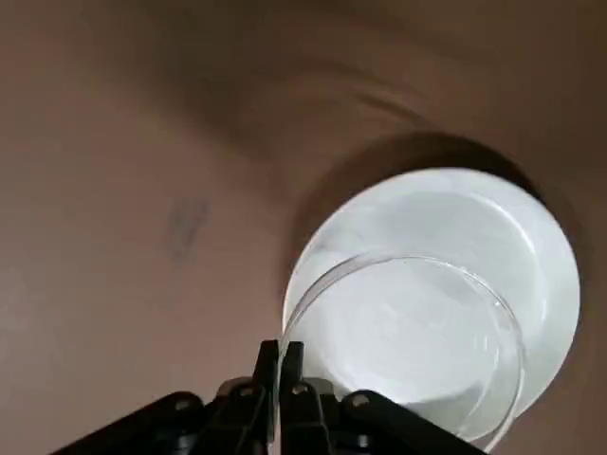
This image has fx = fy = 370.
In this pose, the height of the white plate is 0.7 in.
